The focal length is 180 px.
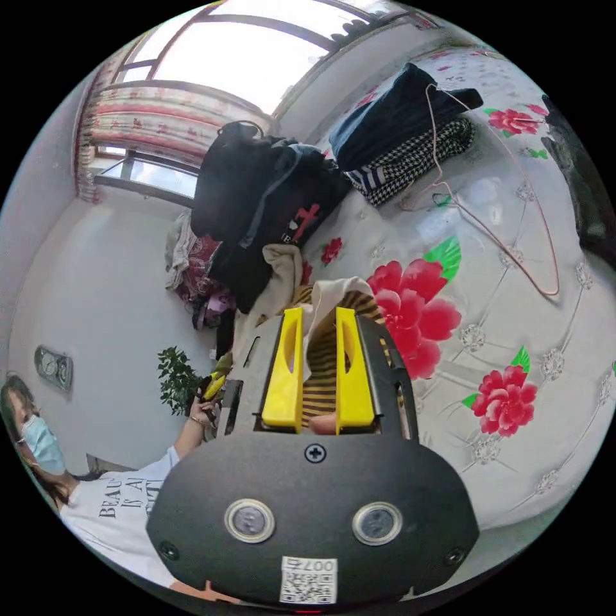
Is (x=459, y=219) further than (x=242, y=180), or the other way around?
(x=242, y=180)

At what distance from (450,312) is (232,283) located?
2.670ft

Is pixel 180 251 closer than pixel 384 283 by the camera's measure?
No

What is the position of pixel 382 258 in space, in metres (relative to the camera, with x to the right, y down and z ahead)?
(0.146, -0.113, 0.335)

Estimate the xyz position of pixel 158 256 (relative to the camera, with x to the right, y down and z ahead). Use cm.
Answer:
(-152.8, -58.4, 137.7)

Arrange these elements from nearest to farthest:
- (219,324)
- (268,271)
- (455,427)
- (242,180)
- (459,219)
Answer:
(455,427)
(459,219)
(242,180)
(268,271)
(219,324)

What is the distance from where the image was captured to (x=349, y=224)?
0.459 m

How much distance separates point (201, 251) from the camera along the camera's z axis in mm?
1240

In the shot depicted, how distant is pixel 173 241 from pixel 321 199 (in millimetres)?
1519

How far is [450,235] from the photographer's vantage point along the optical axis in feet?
0.733

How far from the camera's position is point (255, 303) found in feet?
2.558

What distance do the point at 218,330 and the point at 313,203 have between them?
120.7 centimetres

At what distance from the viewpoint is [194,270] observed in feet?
3.943

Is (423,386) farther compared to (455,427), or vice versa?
(423,386)

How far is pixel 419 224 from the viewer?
0.908ft

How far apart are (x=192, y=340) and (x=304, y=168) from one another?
157.6 cm

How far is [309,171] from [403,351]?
521 millimetres

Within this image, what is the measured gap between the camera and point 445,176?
0.232 m

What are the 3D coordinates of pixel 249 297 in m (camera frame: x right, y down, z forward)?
(-0.276, -0.078, 0.785)

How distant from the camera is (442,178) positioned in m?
0.239

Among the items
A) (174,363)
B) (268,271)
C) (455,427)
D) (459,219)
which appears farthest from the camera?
(174,363)

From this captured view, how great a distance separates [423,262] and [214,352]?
1.545 m

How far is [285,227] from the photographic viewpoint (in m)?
0.577
